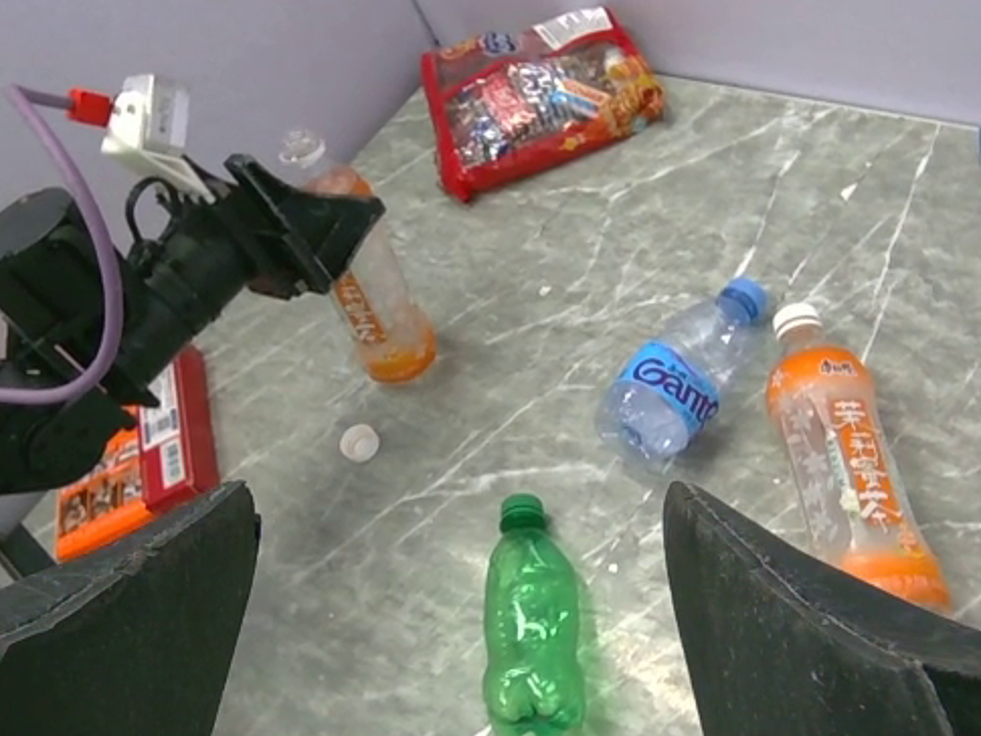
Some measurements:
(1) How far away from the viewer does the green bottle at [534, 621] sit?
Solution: roughly 47.3 centimeters
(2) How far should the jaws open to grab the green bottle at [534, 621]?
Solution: roughly 5.9 centimeters
